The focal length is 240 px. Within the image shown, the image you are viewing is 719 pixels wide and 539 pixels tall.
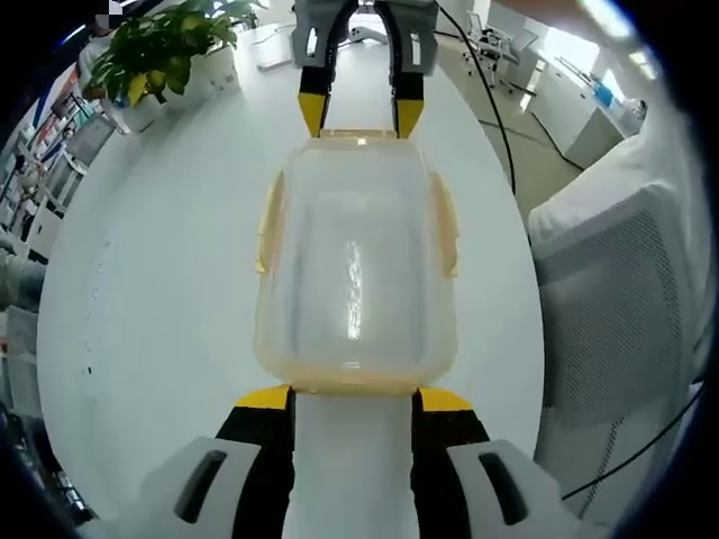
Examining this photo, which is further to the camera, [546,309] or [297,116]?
[297,116]

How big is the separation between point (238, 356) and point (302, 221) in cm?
13.3

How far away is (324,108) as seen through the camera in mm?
144

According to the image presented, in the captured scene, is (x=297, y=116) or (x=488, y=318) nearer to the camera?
(x=488, y=318)

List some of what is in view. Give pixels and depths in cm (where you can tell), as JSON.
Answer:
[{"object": "white table", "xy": [157, 314], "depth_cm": 19.3}, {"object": "grey mesh chair", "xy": [618, 303]}, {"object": "potted plant", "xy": [169, 51]}, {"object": "clear plastic food container", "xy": [357, 270]}, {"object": "black cable", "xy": [495, 111]}]

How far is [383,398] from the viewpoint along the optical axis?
0.170 meters

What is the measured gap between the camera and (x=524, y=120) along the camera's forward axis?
1.572 meters

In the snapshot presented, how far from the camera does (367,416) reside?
16.6 cm

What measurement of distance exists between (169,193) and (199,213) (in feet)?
0.326

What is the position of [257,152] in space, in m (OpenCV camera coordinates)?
(-0.132, -0.164, 0.261)

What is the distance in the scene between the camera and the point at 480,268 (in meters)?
0.204

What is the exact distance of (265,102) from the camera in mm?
309

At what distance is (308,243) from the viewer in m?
0.198

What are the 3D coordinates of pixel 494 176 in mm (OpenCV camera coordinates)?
(171, -126, 243)

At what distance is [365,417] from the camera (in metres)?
0.165

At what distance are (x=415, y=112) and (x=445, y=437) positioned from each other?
19.3 centimetres

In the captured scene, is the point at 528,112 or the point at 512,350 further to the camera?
the point at 528,112

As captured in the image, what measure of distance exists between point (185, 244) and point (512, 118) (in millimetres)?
2653
